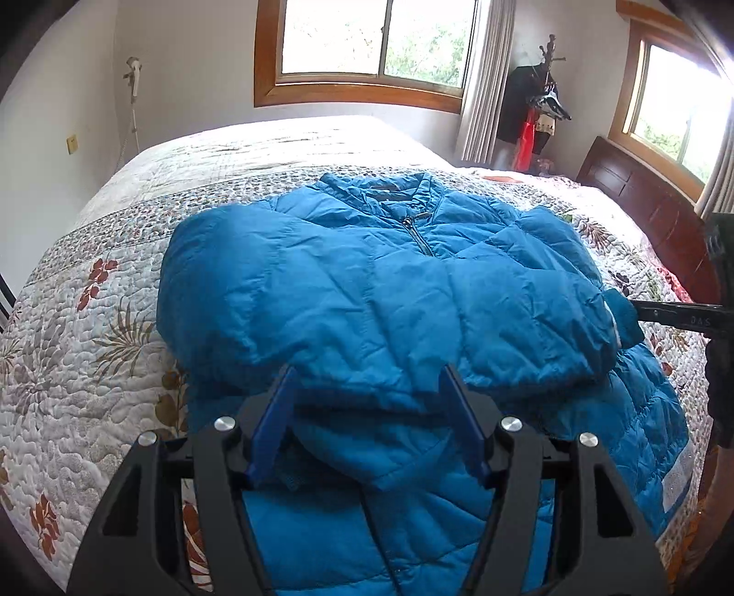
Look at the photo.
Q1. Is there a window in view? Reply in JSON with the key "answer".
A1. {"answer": "yes"}

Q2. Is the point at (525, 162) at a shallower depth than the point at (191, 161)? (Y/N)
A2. N

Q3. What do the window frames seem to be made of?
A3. Brown wood

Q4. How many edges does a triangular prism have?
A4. Nine edges

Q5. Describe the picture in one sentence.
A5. A blue puffer jacket, partly folded, lies on a bed with a floral quilted cover in a bright room, with dark gripper jaws in the foreground.

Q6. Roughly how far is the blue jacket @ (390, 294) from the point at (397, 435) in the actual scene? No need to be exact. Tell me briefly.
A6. The blue jacket @ (390, 294) and the point at (397, 435) sit about 81 millimetres from each other.

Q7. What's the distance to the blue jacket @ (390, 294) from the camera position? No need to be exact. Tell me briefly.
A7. Along the camera's viewing axis, the blue jacket @ (390, 294) is 167 millimetres out.

